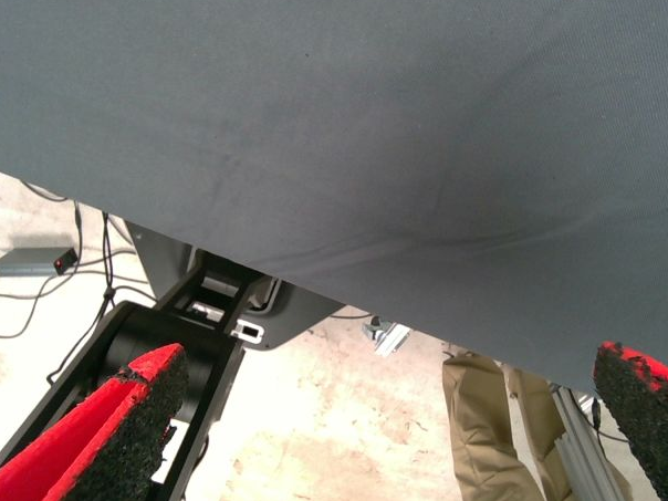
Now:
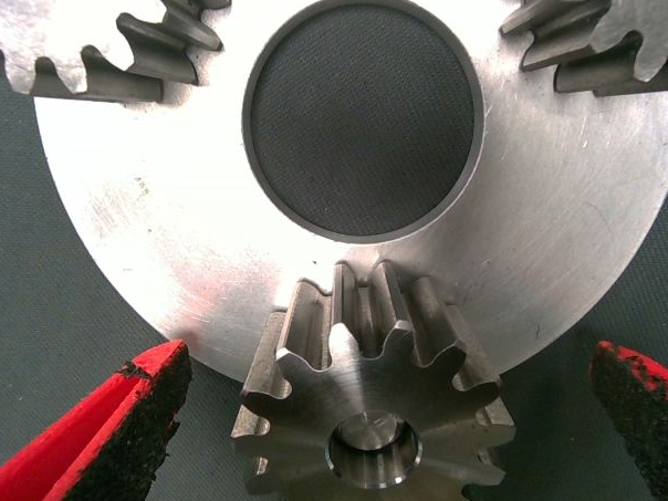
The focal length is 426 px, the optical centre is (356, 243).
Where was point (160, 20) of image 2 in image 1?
out of view
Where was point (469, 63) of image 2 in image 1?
out of view
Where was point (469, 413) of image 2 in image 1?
out of view
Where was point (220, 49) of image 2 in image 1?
out of view
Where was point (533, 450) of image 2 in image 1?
out of view
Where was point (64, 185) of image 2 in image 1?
out of view
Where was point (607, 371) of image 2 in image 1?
on the gripper
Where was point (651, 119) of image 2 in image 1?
out of view
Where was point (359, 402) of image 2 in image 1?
out of view
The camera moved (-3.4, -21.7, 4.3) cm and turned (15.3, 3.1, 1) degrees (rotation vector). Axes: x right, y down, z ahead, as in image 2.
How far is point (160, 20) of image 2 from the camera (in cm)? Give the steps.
Same point in image 1: out of view, so can't triangulate
Depth ≈ 6.1 cm
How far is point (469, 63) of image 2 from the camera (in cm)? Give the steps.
Same point in image 1: out of view, so can't triangulate
Depth ≈ 8.7 cm
